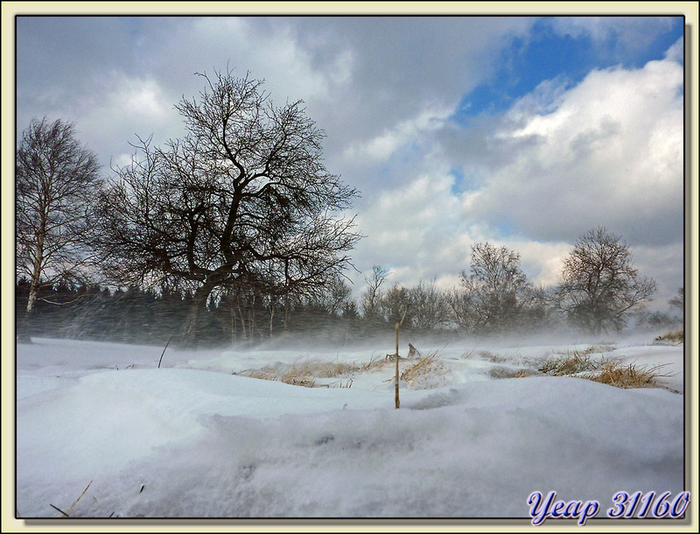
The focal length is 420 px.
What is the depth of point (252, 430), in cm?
257.9
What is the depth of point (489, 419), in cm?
254.4
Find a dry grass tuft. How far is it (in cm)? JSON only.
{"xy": [628, 375], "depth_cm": 395.1}
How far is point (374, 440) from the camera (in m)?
2.513
